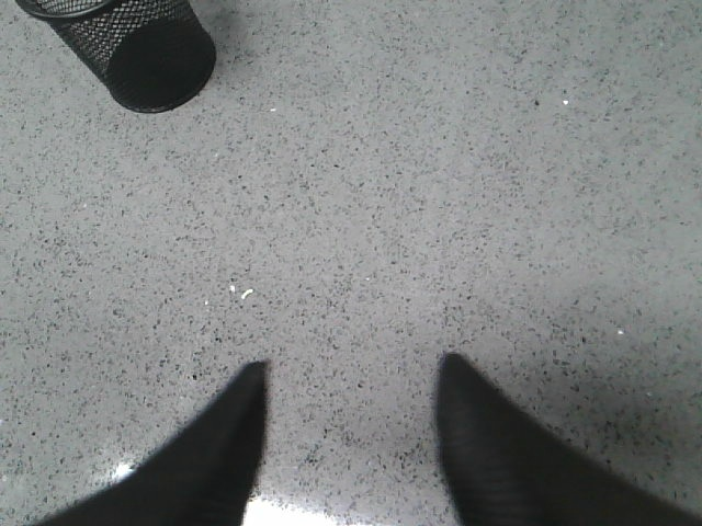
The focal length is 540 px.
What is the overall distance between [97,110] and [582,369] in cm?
36.5

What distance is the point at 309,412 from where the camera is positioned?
0.975 ft

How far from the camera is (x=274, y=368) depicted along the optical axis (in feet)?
1.01

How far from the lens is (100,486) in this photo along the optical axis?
299mm

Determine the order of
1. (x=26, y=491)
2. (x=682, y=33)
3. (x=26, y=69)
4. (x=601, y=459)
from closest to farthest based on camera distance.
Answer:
1. (x=601, y=459)
2. (x=26, y=491)
3. (x=682, y=33)
4. (x=26, y=69)

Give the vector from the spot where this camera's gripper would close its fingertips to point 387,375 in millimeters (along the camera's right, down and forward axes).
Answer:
(17, 37, 181)

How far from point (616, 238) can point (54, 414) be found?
340 millimetres

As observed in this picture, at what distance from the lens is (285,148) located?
0.36 m

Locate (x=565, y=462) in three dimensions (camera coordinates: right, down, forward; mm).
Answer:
(28, 29, 73)

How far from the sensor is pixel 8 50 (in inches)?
16.79

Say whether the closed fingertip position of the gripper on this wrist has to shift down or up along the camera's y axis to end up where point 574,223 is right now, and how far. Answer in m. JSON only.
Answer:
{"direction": "up", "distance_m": 0.048}

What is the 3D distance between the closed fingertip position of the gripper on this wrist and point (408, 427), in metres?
0.18

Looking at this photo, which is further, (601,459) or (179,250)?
(179,250)

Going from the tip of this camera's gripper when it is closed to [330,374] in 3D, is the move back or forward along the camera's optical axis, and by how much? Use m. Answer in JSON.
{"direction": "forward", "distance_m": 0.185}

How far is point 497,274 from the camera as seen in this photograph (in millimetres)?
308

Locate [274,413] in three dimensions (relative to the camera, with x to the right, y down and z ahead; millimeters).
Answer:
(-45, 90, 300)

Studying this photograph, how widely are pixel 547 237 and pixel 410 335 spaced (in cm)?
9.8

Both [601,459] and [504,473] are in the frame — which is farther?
[601,459]

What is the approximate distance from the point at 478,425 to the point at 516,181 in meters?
0.26

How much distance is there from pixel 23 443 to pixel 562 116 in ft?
1.24

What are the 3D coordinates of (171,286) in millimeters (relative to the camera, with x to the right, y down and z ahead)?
(-114, 22, 335)

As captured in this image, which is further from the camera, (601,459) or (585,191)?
(585,191)

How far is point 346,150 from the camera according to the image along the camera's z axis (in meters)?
0.35

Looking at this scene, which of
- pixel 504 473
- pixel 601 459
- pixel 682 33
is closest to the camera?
pixel 504 473

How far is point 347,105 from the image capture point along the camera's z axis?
0.36m

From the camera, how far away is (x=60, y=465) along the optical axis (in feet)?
1.00

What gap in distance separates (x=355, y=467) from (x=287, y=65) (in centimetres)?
26.9
